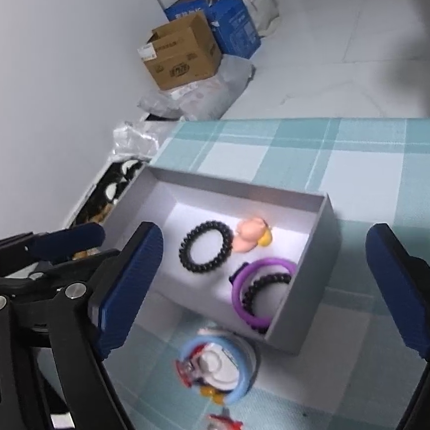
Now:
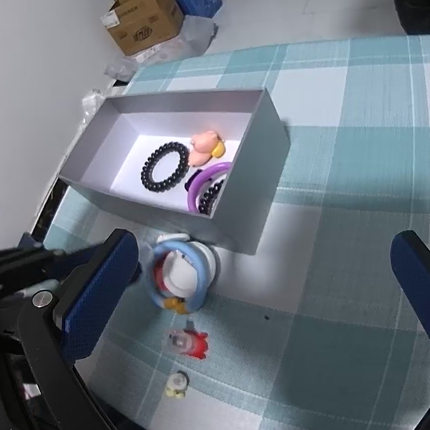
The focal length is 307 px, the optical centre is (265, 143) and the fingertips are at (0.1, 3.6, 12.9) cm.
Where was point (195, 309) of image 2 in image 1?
[232, 401]
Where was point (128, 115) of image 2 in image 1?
[167, 184]
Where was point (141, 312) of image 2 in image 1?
[175, 394]
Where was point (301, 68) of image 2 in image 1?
[355, 151]
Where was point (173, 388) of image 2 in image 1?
out of view
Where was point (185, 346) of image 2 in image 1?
out of view
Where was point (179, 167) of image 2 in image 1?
[221, 251]
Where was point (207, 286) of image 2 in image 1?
[247, 383]
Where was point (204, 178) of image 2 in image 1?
[250, 271]
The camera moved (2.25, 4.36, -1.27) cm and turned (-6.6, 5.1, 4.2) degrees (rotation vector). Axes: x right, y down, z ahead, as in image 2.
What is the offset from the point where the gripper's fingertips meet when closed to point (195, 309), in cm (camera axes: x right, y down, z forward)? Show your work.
In image 1: (232, 401)
Lens distortion: too large to triangulate
Estimated depth ≈ 17.4 cm
Right of the camera ≈ -4.6 cm
Down from the camera ≈ 10.8 cm
Offset = (right, down, depth) - fingertips = (-4.6, 10.8, 17.4) - (0.1, 3.6, 12.9) = (-4.7, 7.2, 4.5) cm
Is that point where the fingertips would close? no
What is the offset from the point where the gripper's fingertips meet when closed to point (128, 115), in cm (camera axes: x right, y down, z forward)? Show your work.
In image 1: (167, 184)
Lens distortion: too large to triangulate
Estimated depth ≈ 29.2 cm
Right of the camera ≈ -14.1 cm
Down from the camera ≈ -2.8 cm
Offset = (right, down, depth) - fingertips = (-14.1, -2.8, 29.2) - (0.1, 3.6, 12.9) = (-14.2, -6.4, 16.3) cm
Is that point where the fingertips would close? no
